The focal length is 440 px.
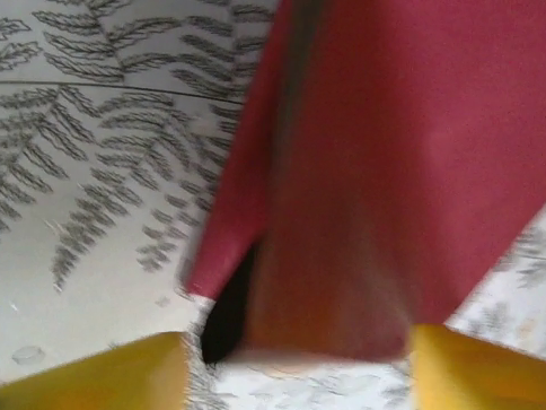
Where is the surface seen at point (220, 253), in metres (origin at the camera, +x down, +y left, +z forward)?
(0.014, 0.015, 0.129)

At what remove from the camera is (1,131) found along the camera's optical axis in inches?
3.60

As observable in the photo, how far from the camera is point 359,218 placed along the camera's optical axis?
0.422ft

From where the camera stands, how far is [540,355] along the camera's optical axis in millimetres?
282

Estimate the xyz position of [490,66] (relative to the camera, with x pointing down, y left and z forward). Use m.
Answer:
(-0.040, -0.062, 0.121)

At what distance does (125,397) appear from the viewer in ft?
0.225

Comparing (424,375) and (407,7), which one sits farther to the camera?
(407,7)

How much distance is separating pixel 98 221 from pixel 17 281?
0.92 inches

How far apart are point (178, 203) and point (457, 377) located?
0.254 ft

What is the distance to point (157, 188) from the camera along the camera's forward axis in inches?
4.42

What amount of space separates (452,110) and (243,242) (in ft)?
0.233

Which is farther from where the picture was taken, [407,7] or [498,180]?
[498,180]

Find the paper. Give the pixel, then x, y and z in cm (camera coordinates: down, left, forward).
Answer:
[419, 120], at (-2.4, -4.1, 12.2)

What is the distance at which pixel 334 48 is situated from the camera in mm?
104

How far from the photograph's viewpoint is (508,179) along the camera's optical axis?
5.66 inches

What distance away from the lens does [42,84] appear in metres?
0.091

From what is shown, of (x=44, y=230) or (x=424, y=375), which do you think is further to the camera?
(x=44, y=230)

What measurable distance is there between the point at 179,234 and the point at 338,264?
4.7cm
